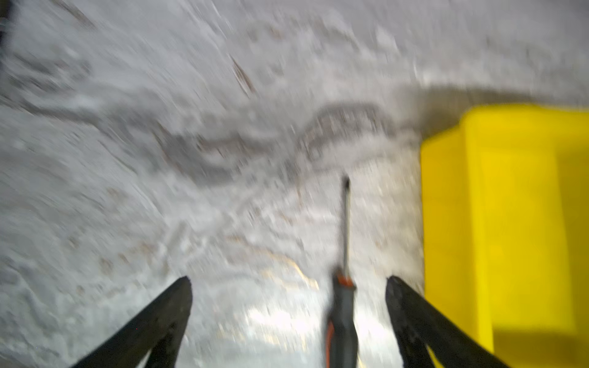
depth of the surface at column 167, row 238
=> 9.0in or so.
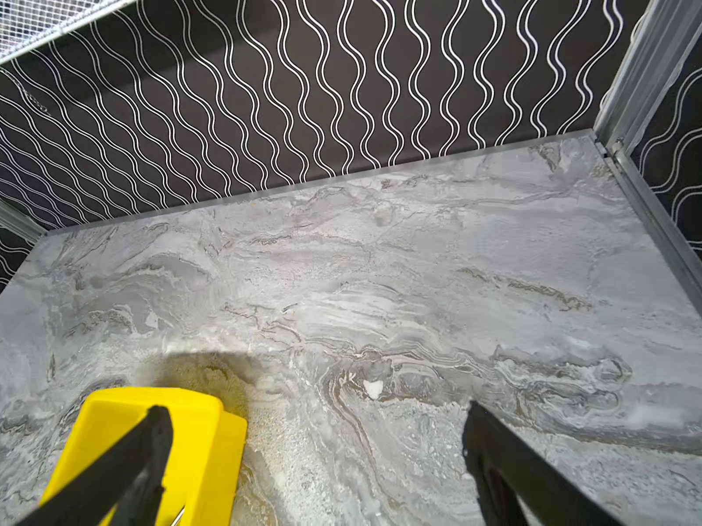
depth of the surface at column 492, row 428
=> 3.5in or so.
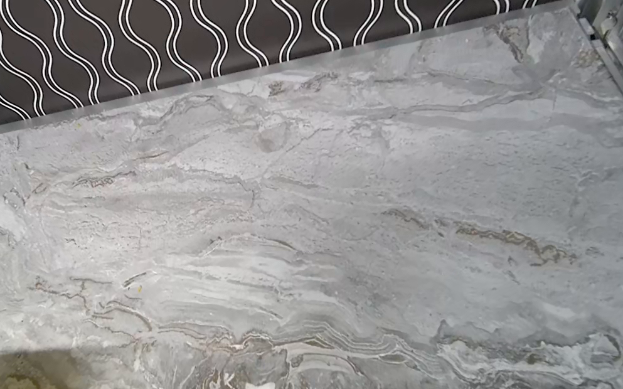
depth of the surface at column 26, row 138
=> 18.1in or so.
